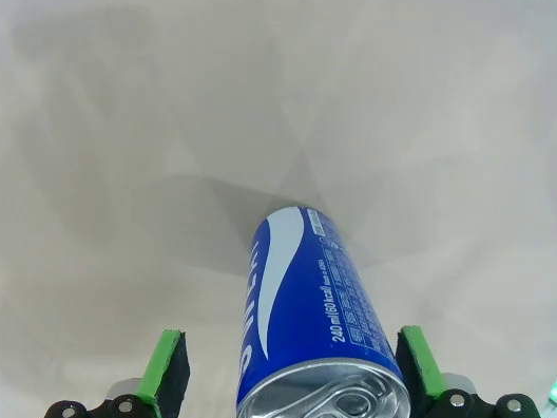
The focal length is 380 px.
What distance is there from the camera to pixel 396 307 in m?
0.238

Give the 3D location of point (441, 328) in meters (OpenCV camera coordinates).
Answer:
(0.117, 0.083, 0.246)

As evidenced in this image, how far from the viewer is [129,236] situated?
0.217 metres

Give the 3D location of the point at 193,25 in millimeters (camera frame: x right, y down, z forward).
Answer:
(-44, -97, 183)

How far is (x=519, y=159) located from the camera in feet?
0.689

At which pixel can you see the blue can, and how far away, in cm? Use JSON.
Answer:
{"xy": [308, 323], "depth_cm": 10.8}

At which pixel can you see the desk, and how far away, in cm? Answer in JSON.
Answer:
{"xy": [244, 95], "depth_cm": 19.6}

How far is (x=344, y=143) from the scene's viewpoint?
20.5 cm

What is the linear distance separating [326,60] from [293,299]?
0.424 ft

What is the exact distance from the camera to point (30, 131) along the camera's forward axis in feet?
0.637

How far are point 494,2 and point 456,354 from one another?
24.4cm

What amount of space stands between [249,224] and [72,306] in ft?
0.455

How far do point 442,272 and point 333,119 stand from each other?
121 millimetres

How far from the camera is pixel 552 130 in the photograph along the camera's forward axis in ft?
0.670

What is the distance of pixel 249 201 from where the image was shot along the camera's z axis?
0.213 meters

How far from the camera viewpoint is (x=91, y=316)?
9.18 inches

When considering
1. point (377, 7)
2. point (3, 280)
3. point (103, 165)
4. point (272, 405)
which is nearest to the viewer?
point (272, 405)

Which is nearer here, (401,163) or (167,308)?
(401,163)

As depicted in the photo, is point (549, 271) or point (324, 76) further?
point (549, 271)
